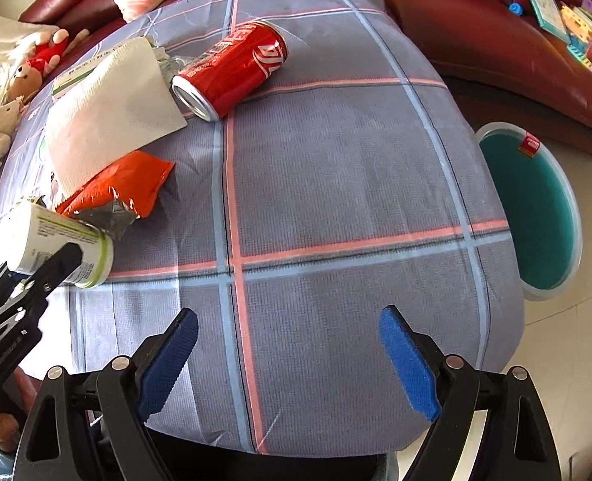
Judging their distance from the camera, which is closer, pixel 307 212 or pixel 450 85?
pixel 307 212

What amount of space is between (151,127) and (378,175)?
19.6cm

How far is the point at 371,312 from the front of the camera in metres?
0.151

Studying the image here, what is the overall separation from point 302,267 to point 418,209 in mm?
89

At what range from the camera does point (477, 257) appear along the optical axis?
14.9 centimetres

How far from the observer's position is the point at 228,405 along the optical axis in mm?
146

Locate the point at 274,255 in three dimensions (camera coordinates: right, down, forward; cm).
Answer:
(-1.4, 1.0, 16.6)

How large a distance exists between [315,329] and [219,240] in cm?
8.8

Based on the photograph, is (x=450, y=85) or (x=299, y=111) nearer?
(x=299, y=111)

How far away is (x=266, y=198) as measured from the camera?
0.579 feet

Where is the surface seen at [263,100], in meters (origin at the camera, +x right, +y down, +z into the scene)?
(-0.027, -0.123, 0.200)

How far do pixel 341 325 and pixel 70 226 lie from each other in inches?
7.83

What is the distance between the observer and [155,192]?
168 millimetres

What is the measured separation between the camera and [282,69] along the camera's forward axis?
20.9 cm

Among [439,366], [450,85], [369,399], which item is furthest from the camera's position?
[450,85]

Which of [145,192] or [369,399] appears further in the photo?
[145,192]

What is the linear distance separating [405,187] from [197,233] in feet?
0.500

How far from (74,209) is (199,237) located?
10.9 cm

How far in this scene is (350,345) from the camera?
0.148 metres

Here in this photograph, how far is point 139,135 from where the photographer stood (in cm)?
18.2

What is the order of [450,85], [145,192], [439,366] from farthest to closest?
[450,85]
[145,192]
[439,366]

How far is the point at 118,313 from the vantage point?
16.9 centimetres

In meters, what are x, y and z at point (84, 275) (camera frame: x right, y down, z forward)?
(-0.157, 0.026, 0.142)
